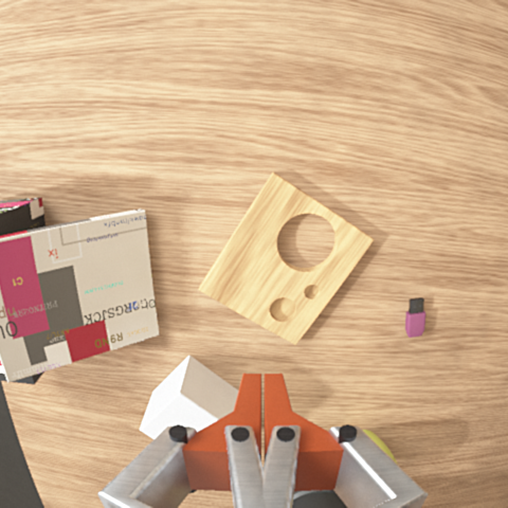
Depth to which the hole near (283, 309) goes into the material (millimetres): 6
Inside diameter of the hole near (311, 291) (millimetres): 12
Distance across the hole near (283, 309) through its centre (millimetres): 21
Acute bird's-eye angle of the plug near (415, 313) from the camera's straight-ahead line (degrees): 7
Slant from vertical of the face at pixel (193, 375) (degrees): 0
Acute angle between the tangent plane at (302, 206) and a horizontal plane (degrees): 0
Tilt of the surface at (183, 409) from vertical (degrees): 90
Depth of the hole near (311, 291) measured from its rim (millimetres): 5
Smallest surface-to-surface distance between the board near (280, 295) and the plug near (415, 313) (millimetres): 59
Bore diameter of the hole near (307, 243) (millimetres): 45
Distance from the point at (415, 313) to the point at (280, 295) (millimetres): 113
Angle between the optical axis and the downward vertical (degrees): 18
